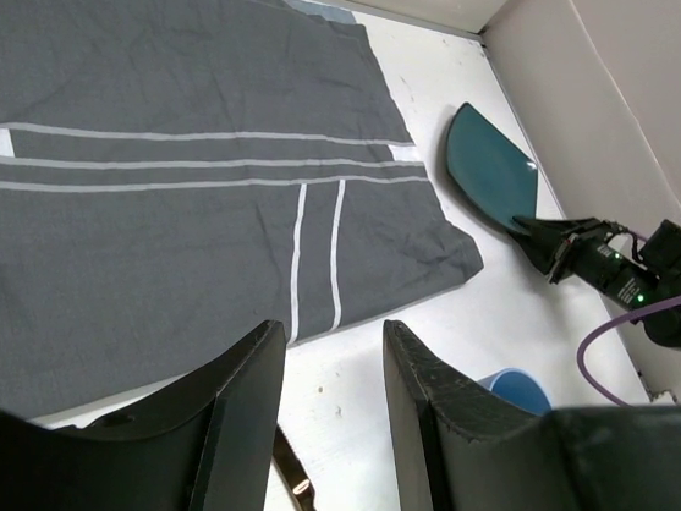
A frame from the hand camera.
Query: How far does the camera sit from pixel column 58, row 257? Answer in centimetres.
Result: Around 35 cm
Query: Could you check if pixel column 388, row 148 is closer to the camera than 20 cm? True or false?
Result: False
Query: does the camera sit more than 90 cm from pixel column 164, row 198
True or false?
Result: False
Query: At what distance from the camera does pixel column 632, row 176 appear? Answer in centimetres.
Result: Around 77 cm
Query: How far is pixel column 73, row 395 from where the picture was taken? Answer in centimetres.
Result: Around 31 cm
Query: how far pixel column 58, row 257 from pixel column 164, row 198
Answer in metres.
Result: Around 0.10 m
